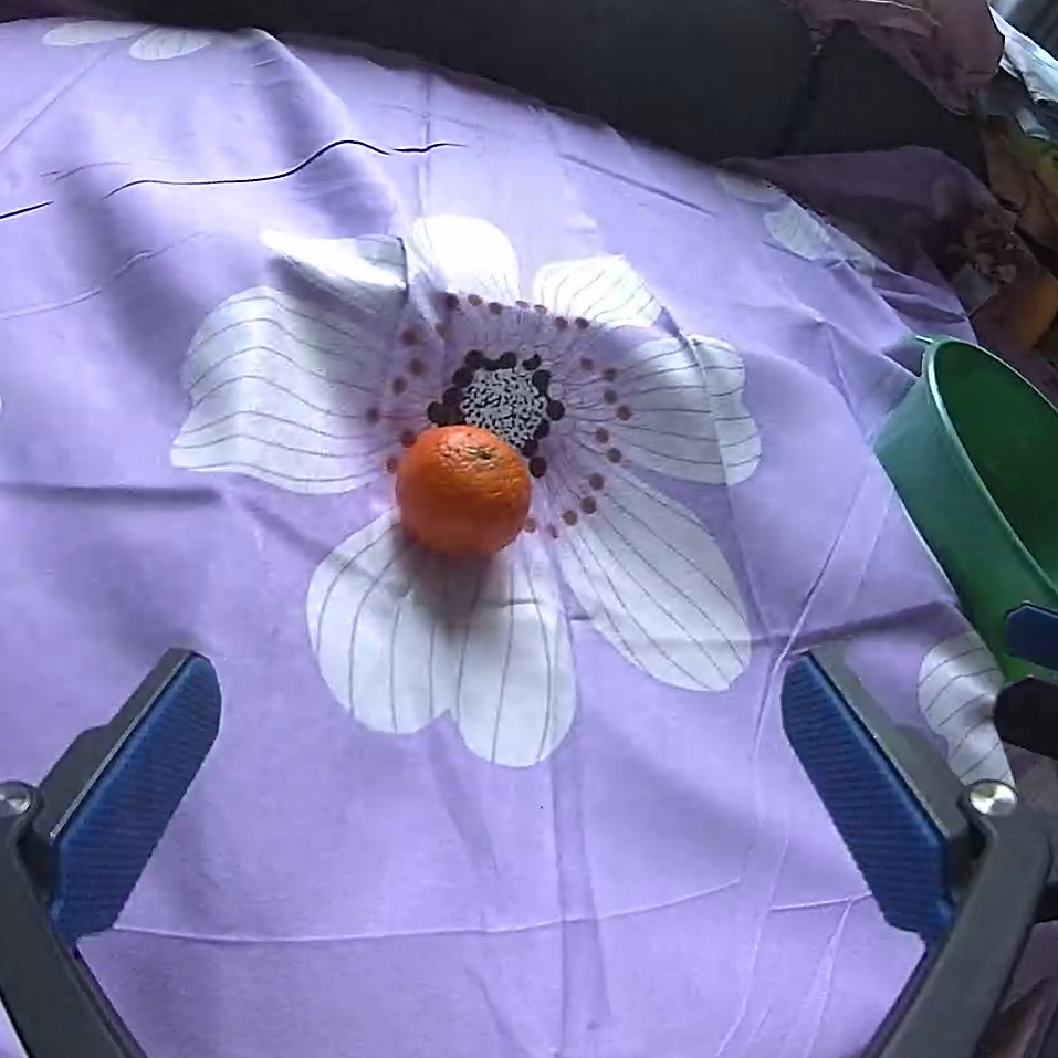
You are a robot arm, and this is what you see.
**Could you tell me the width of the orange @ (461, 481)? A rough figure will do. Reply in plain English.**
I'd estimate 41 mm.

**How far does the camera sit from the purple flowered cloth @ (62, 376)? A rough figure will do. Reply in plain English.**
Roughly 191 mm from the viewpoint.

